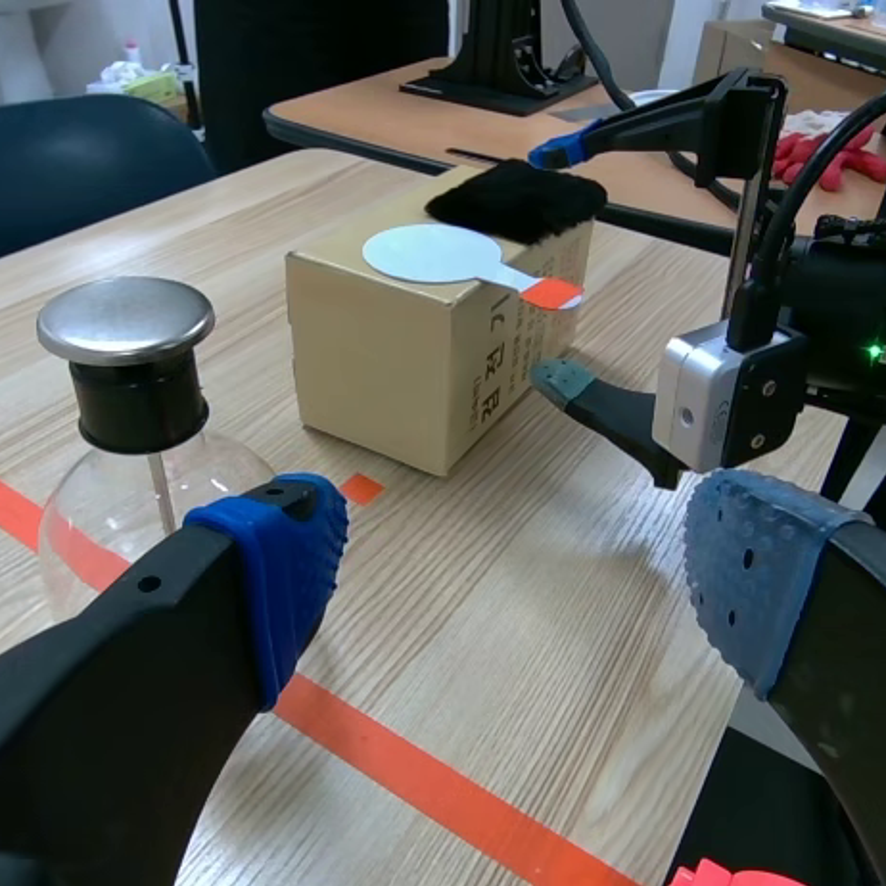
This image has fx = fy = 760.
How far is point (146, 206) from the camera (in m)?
0.663
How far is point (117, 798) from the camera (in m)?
0.082
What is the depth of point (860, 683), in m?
0.094
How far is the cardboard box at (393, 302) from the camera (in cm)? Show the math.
Actual span ≈ 13.3 cm
Edge pixels: (336, 230), (492, 425)
Span in the image = sqrt((492 - 336)^2 + (425 - 230)^2) = 250 px
Distance from the camera = focal length * actual span / span in the image = 760 * 13.3 / 250 = 40.4 cm
